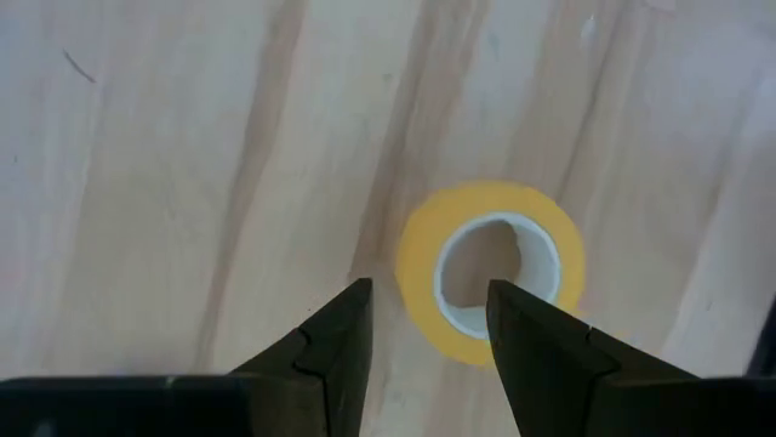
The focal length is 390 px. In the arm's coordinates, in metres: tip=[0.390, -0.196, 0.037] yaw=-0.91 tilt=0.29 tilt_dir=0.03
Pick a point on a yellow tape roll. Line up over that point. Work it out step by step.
Yellow tape roll: at (473, 205)
Where the gripper would land: (412, 276)
Offset right in the picture ~ 0.018 m
Offset up in the picture ~ 0.023 m
Picture right, in the arm's axes = (cos(yaw), sin(yaw)) = (cos(-0.91), sin(-0.91)) = (0.614, -0.790)
Picture up, in the arm's axes = (-sin(yaw), cos(yaw)) = (0.790, 0.614)
Move = offset right * picture right + offset up * picture up = 0.018 * (0.614, -0.790) + 0.023 * (0.790, 0.614) = (0.029, 0.000) m
Goal = tip + move = (0.390, -0.196) + (0.029, 0.000) = (0.419, -0.196) m
Length of the move = sqrt(0.029**2 + 0.000**2) = 0.029 m
Already lined up (within 0.02 m)? 0.029 >= 0.02, so no
